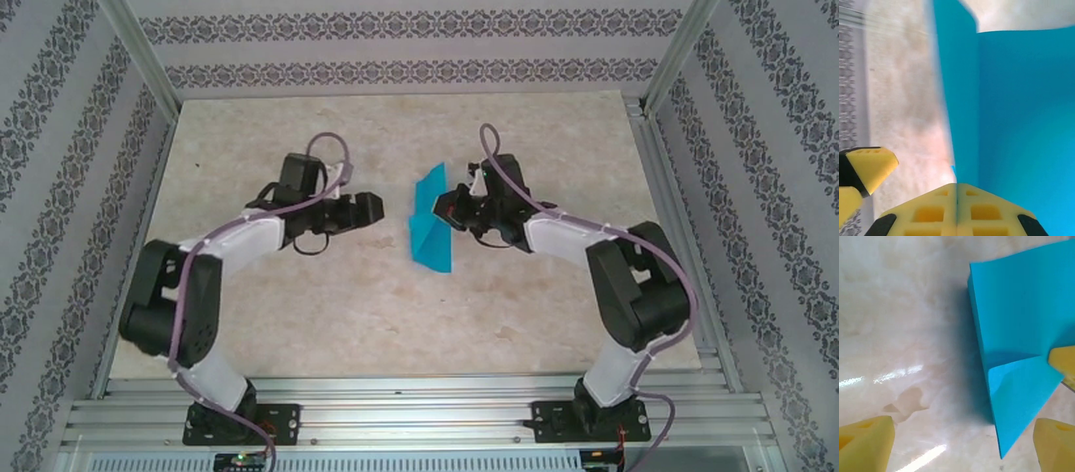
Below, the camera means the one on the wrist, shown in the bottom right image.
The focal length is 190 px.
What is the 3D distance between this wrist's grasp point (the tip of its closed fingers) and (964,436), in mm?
146

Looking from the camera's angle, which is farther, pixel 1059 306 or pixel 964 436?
pixel 964 436

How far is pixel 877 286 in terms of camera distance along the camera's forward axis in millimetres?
175

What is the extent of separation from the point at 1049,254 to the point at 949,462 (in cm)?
22.6

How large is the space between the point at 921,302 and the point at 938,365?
0.069 meters

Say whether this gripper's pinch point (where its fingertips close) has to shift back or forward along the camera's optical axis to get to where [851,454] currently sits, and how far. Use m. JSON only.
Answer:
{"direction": "back", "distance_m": 0.032}

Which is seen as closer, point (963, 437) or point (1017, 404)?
point (1017, 404)

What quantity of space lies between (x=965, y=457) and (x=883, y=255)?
231 mm

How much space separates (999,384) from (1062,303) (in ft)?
0.291

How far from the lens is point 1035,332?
0.165 metres

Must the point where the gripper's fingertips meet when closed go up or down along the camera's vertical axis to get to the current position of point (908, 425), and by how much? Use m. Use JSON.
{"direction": "down", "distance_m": 0.032}

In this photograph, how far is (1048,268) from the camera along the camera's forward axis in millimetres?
165

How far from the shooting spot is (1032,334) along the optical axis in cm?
16.5

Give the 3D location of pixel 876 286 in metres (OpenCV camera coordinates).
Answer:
(-0.072, -0.060, 0.174)

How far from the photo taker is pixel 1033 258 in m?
0.166

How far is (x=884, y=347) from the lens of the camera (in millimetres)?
174

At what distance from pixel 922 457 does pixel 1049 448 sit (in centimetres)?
14.6

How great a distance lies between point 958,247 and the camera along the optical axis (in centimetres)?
24.9

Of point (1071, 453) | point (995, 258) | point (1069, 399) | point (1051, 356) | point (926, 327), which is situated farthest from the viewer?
point (1069, 399)

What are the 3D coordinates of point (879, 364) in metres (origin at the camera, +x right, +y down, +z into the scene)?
(-0.068, 0.009, 0.169)

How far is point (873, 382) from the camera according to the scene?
16.5cm

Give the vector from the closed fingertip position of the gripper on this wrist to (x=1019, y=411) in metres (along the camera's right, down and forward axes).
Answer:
(0.052, 0.016, 0.075)

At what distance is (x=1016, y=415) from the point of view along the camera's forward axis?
0.169 metres

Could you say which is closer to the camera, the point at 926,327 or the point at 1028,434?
the point at 926,327

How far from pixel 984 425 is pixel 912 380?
120 mm

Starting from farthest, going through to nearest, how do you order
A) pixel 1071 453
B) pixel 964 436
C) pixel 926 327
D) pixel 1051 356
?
pixel 964 436, pixel 926 327, pixel 1051 356, pixel 1071 453

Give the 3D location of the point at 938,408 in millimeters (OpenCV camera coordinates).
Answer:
(-20, 58, 205)
